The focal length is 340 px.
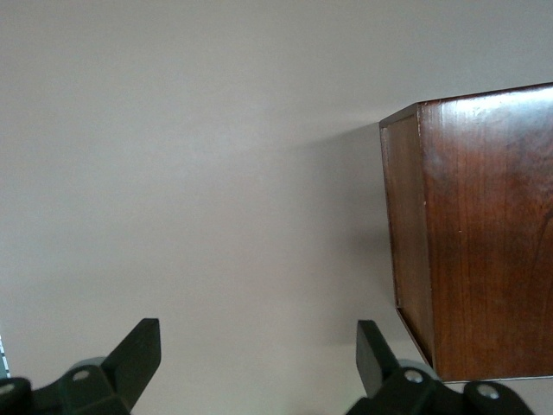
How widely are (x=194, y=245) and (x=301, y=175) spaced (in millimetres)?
242

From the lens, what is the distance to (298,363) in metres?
0.657

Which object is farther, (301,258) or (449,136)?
(301,258)

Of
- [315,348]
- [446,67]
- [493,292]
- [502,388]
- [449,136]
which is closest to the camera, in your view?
[502,388]

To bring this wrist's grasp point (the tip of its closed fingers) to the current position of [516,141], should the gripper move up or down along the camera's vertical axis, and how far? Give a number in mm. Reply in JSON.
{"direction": "up", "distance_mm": 139}

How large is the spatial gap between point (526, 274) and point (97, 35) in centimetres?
75.6

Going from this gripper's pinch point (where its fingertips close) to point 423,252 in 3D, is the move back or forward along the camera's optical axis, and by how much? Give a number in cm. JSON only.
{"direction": "forward", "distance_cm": 24.8}

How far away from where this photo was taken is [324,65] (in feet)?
1.861

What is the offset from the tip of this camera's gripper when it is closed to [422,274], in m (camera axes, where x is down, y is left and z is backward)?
(0.020, -0.196, -0.268)

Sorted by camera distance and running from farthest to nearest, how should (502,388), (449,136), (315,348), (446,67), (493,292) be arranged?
(315,348)
(446,67)
(493,292)
(449,136)
(502,388)

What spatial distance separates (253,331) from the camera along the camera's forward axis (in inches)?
25.81

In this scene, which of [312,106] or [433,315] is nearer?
[433,315]

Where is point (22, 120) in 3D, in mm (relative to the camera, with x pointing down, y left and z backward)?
(-172, 488, -631)

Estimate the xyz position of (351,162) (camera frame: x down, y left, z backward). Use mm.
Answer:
(-86, -126, -588)

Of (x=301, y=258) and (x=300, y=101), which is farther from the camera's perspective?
(x=301, y=258)

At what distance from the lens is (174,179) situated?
0.623m

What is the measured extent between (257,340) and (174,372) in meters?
0.194

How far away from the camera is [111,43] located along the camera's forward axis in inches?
23.39

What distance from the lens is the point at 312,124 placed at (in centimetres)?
58.4

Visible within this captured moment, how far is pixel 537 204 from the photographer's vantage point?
374 millimetres

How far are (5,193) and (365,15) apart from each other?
75.1cm

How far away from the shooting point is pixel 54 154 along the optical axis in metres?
0.637

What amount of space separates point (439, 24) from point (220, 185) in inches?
17.94

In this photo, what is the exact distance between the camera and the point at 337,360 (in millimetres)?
648

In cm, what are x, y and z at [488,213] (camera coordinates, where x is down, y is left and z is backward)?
(0.2, -23.9, -38.0)

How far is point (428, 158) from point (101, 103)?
567 mm

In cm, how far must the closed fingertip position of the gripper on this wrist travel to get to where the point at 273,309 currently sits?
49.7
